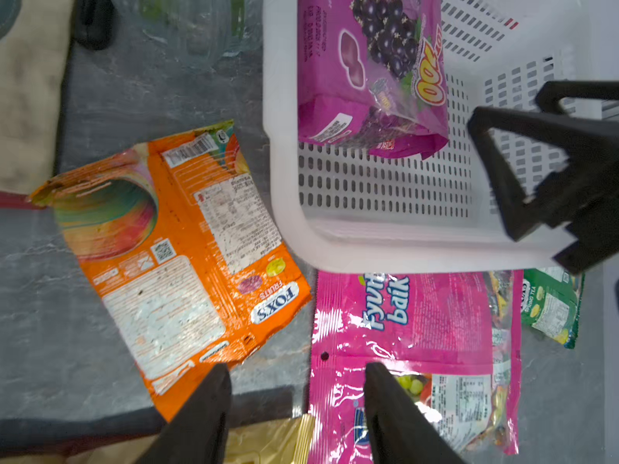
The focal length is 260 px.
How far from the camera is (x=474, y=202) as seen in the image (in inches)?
13.76

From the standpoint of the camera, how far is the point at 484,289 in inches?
11.06

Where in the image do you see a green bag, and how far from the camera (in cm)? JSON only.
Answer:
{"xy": [551, 309], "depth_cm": 37.7}

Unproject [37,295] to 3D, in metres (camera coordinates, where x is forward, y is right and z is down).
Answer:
(0.154, -0.172, 0.038)

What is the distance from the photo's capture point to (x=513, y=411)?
0.320 metres

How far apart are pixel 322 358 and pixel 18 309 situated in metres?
0.218

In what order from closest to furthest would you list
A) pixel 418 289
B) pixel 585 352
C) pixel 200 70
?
pixel 200 70
pixel 418 289
pixel 585 352

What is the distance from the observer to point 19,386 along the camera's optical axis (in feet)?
0.486

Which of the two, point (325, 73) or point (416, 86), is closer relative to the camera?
point (325, 73)

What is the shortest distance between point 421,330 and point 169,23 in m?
0.306

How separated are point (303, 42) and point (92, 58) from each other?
148 millimetres

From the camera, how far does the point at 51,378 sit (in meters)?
0.155

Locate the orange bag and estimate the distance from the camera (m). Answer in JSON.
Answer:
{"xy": [178, 261], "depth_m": 0.166}

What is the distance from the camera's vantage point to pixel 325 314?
240 millimetres

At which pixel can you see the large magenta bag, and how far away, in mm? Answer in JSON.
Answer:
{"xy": [414, 340], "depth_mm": 251}

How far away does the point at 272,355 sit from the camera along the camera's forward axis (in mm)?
221

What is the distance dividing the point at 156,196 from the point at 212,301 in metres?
0.075

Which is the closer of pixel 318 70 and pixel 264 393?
pixel 318 70

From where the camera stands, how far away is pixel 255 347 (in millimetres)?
203

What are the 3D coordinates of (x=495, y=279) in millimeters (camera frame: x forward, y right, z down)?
(296, 200, 48)
